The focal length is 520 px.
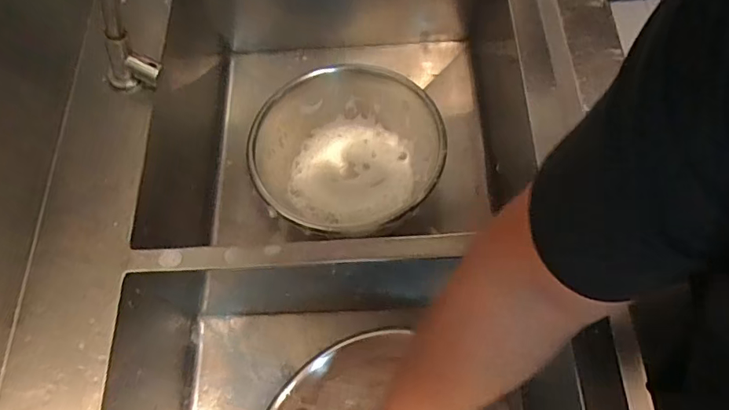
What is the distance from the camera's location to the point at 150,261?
0.54 m

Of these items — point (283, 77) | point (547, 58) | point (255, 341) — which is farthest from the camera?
point (283, 77)

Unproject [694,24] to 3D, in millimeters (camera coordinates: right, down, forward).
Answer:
(148, -81, 231)

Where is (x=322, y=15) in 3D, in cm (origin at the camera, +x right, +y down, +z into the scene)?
(-6.9, -31.2, 85.1)

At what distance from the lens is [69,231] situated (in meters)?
0.55

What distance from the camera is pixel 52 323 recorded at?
1.673 feet

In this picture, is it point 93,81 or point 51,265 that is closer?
point 51,265

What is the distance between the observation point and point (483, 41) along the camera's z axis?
33.97 inches

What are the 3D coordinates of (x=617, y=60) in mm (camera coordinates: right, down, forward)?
(291, -167, 597)

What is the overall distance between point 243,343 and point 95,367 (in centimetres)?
23.4

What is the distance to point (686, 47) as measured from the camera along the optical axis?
9.37 inches

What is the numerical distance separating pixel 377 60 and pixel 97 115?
49.3cm

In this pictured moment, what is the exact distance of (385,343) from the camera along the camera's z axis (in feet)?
1.86

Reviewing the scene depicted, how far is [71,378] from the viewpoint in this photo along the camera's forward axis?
1.615 feet

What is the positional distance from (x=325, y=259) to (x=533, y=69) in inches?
13.11

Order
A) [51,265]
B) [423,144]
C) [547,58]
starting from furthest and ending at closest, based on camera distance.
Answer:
1. [423,144]
2. [547,58]
3. [51,265]

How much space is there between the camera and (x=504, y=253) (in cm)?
34.5

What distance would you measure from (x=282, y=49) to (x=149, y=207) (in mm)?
379

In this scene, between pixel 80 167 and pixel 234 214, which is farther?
pixel 234 214

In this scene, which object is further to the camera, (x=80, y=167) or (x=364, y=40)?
(x=364, y=40)

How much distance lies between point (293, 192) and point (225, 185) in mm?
109

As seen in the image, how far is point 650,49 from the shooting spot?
0.806ft

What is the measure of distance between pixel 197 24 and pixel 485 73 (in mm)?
485
